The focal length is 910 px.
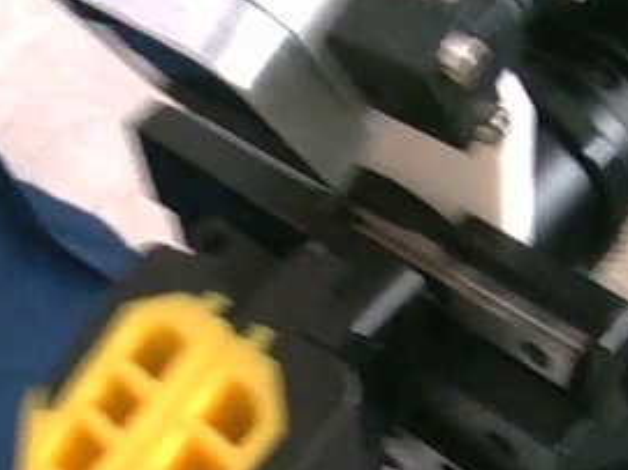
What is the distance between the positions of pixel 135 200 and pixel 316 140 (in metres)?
0.392

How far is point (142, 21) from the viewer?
114mm

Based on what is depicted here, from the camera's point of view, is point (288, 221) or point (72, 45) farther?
point (72, 45)

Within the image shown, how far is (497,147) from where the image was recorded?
15.4cm

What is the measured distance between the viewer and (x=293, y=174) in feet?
0.558

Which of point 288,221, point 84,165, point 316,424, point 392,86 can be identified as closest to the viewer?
point 392,86

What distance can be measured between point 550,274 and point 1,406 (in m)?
0.285

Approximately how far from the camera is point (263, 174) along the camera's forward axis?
0.171 m

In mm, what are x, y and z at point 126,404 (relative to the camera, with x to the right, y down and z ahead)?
(-34, 30, 160)

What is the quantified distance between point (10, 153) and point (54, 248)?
7.0 centimetres

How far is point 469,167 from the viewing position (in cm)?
15.9

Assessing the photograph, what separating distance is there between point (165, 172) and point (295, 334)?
5.1cm

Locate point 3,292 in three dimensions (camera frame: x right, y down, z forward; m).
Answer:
(-0.145, 0.026, 0.410)

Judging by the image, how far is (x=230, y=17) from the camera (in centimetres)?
10.9

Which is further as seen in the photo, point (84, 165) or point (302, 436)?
point (84, 165)

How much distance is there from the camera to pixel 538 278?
0.504 ft

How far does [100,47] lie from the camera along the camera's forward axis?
569mm

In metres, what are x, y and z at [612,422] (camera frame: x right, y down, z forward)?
(0.123, 0.078, 0.390)

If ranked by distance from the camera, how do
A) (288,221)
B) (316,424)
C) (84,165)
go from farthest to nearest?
(84,165) → (288,221) → (316,424)

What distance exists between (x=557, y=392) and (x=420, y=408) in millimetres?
27

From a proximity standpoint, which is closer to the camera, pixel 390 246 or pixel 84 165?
pixel 390 246

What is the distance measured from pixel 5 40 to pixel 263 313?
1.399ft

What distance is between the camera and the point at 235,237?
16.9 cm
